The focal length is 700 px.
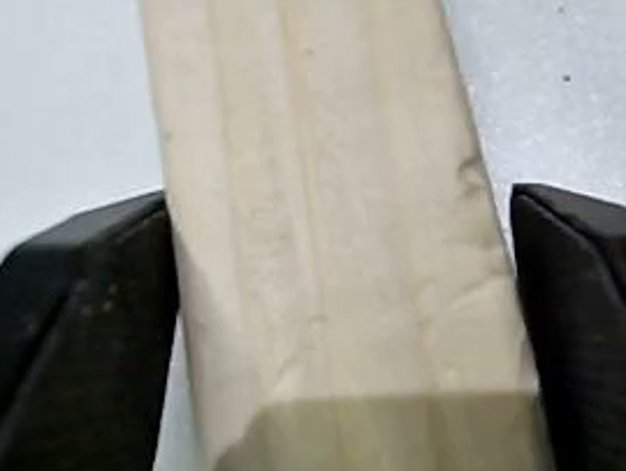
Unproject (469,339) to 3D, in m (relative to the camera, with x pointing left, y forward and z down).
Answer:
(-0.018, 0.079, 0.012)

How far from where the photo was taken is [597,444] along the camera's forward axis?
0.070m

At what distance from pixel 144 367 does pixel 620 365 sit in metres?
0.053

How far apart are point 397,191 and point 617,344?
32mm

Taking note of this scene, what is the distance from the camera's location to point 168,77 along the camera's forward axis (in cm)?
9.6

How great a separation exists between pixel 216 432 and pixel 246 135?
3.6 cm

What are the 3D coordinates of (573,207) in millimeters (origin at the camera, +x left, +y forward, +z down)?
(-31, 80, -3)

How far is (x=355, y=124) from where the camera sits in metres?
0.088

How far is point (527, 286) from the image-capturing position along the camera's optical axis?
3.43 inches

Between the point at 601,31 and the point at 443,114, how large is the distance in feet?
0.146

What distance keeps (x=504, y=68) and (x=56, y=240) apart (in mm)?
74

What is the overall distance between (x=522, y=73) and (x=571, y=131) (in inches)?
0.50

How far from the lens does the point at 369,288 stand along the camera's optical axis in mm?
83

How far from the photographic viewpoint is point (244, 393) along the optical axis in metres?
0.085

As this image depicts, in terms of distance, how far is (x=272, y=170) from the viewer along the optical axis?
8.9cm

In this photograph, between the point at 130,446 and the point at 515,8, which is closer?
the point at 130,446

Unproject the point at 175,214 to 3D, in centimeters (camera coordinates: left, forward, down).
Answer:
(1.7, 9.2, -0.3)

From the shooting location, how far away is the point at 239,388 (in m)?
0.085

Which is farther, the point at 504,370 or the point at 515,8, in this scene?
the point at 515,8

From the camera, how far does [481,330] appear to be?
7.9 centimetres
